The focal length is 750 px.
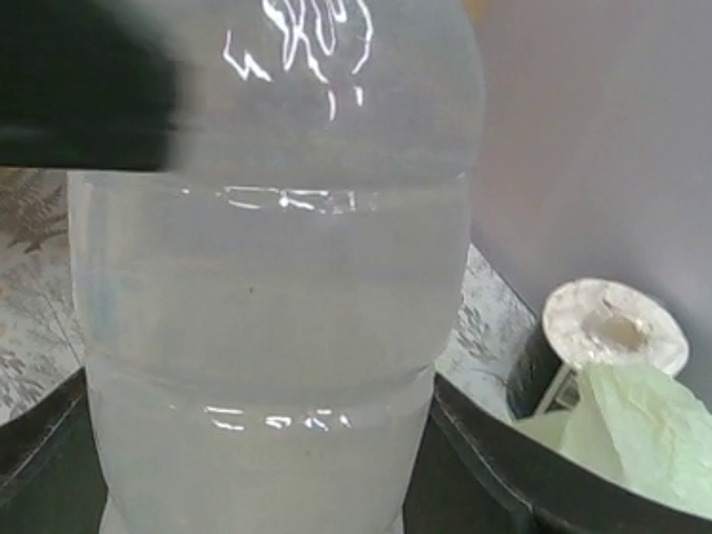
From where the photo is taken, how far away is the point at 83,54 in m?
0.066

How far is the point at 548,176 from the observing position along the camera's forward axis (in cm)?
65.1

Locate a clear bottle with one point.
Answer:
(268, 308)

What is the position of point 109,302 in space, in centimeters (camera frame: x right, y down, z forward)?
(-3.1, 0.4, 9.3)

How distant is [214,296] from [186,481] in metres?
0.027

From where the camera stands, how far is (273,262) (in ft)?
0.286

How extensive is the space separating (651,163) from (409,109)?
1.686ft

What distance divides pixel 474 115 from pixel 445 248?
1.8cm

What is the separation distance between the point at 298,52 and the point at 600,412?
313 mm

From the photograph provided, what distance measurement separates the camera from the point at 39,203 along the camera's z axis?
2.299ft

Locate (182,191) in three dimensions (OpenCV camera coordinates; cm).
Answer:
(-2.0, -0.9, 8.5)

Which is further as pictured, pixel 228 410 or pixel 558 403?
pixel 558 403

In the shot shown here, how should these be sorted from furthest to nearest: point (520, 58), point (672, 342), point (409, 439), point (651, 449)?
1. point (520, 58)
2. point (672, 342)
3. point (651, 449)
4. point (409, 439)

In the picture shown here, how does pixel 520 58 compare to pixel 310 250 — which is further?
pixel 520 58

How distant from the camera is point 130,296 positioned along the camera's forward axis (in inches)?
3.57

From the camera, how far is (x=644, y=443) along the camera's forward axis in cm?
33.7

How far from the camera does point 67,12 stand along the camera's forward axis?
0.065 meters

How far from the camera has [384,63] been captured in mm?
87
